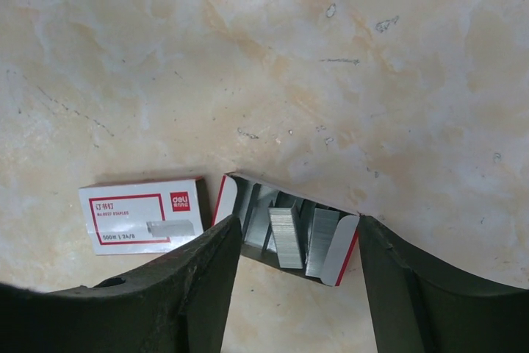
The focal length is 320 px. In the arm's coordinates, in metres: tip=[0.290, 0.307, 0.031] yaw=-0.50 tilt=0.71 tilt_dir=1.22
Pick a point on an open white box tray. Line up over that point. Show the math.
Open white box tray: pixel (332, 254)
Spot straight below the gripper: (303, 218)
Error right in the image ≈ 0.015 m
Error up in the image ≈ -0.018 m
Image right, in the arm's axes = (cos(yaw), sin(yaw)) = (cos(-0.50), sin(-0.50)) = (0.878, -0.479)
Image up, in the arm's axes = (-sin(yaw), cos(yaw)) = (0.479, 0.878)
Move = error right * image right + error up * image up = 0.015 * (0.878, -0.479) + (-0.018) * (0.479, 0.878) = (0.005, -0.023) m
Goal = tip + move = (0.290, 0.307) + (0.005, -0.023) = (0.295, 0.284) m
Distance to move = sqrt(0.005^2 + (-0.023)^2) = 0.024 m
Lined up before the move (within 0.02 m)? 0.024 >= 0.02, so no
